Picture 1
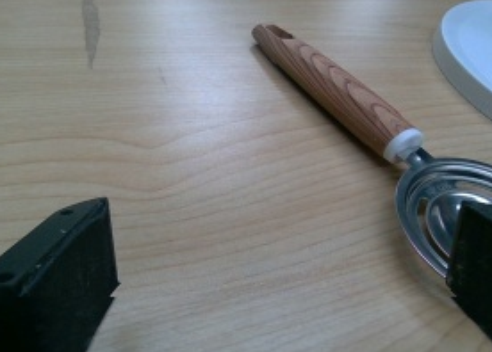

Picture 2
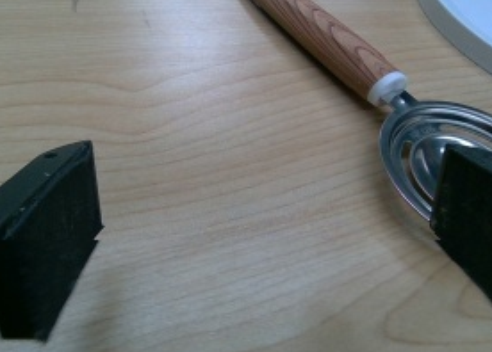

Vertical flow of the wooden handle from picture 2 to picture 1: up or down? Down.
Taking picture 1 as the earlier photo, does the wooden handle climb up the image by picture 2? Yes.
